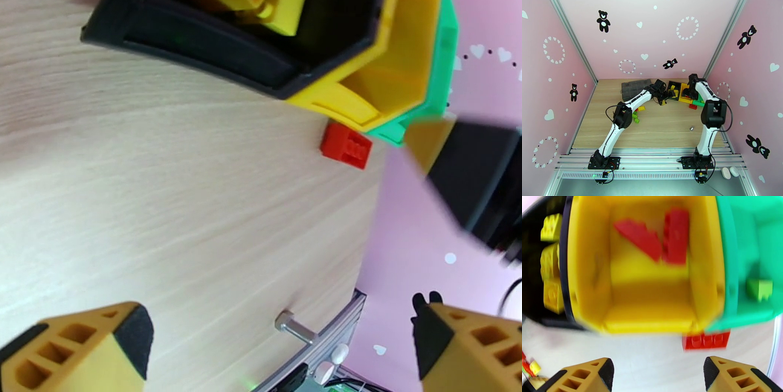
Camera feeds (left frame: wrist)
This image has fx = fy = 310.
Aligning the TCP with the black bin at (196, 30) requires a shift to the left.
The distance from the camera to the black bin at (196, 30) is 11.0 cm.
